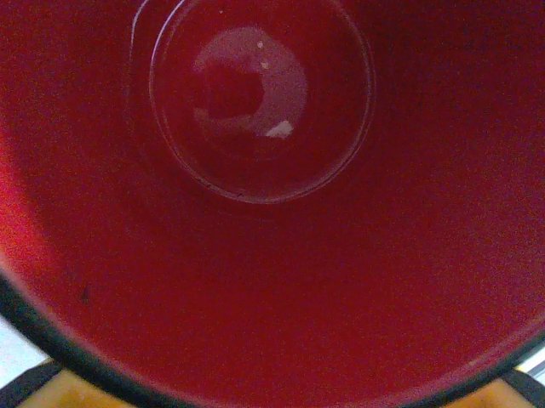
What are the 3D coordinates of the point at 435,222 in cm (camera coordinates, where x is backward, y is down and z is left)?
(-6.9, 0.4, -3.4)

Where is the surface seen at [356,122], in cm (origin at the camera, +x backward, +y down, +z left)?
(-10.9, -2.6, -2.7)

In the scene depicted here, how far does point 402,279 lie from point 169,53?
8.7 centimetres

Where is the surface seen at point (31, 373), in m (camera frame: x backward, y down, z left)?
(-0.060, 0.031, 0.044)

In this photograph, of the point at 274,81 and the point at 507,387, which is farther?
the point at 274,81

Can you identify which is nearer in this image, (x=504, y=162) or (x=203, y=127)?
(x=504, y=162)

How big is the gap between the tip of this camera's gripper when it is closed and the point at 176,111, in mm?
65

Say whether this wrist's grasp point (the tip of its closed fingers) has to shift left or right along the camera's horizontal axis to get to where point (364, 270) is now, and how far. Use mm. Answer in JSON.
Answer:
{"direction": "right", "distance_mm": 17}

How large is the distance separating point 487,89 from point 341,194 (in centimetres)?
4.5

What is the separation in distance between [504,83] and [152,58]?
0.284 feet

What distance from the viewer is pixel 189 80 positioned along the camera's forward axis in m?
0.100

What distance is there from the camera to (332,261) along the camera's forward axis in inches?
2.89

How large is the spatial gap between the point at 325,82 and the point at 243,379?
3.50 inches

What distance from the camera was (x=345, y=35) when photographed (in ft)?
0.333

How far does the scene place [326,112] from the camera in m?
0.108

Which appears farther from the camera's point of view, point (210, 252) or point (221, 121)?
point (221, 121)

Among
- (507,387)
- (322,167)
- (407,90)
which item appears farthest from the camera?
(322,167)

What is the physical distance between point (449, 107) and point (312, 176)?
0.152 feet

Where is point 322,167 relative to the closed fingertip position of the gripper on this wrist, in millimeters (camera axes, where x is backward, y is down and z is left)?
(-16, -42, -15)

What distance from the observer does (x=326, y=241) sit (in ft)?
0.267

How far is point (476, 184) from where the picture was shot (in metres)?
0.066

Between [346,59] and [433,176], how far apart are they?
0.161ft

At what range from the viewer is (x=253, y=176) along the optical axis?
0.109 metres

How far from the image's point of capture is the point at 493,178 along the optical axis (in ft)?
0.206

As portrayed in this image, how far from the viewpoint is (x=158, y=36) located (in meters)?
0.094

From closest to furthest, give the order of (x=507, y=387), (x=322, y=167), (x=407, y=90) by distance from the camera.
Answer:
(x=507, y=387) < (x=407, y=90) < (x=322, y=167)
